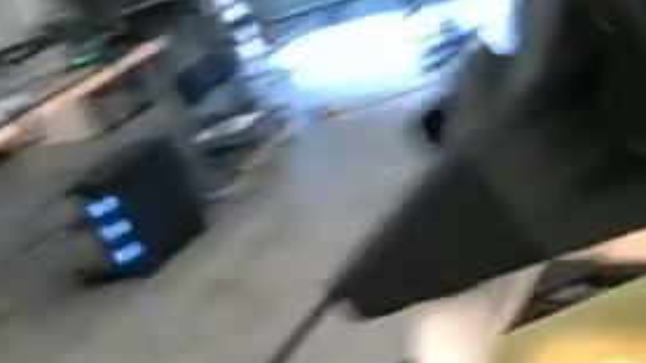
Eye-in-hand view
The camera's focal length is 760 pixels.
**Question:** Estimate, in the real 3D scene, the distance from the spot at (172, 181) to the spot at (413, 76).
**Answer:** 166.9 centimeters

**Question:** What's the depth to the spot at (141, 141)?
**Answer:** 352.7 centimeters

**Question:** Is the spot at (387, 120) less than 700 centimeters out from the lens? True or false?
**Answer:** true

